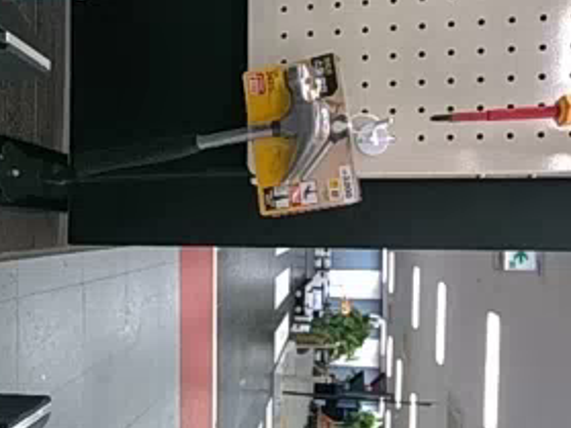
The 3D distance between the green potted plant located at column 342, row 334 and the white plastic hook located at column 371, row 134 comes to 5.624 m.
